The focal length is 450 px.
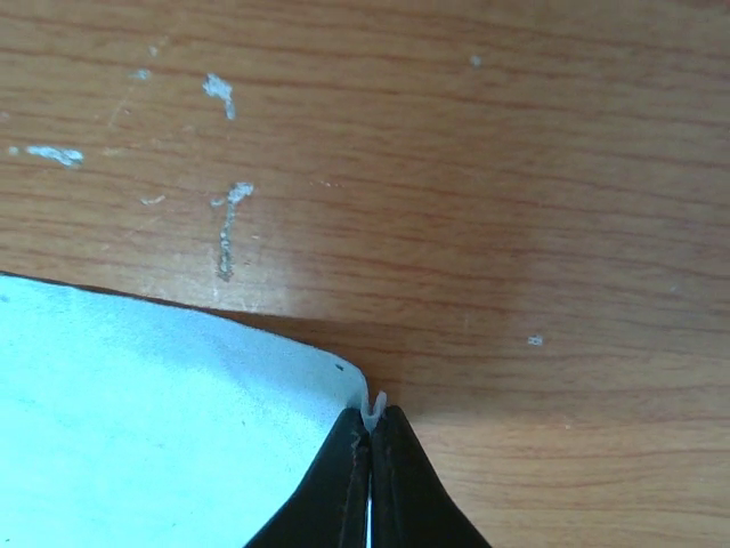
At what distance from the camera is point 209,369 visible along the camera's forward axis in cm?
9.8

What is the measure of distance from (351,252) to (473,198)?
0.024 m

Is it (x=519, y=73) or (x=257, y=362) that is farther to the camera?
(x=257, y=362)

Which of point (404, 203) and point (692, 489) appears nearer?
point (404, 203)

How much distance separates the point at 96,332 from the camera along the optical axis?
0.096 m

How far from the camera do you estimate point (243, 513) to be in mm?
116

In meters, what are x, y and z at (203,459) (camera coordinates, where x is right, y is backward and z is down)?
(-0.040, -0.109, 0.046)

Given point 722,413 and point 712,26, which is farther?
point 722,413

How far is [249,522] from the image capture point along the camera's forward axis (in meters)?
0.117

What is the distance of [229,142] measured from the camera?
78mm

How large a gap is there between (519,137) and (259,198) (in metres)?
0.047

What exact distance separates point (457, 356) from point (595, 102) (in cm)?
5.3

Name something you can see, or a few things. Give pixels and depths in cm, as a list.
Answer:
- cloth (148, 422): 10.5 cm

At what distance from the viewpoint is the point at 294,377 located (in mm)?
97

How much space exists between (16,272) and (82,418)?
0.126 ft

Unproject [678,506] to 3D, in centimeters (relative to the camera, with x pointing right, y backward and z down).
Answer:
(7.4, -10.4, 5.5)

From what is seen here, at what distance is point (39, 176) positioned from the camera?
8.4 centimetres

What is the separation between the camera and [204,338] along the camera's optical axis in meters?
0.095
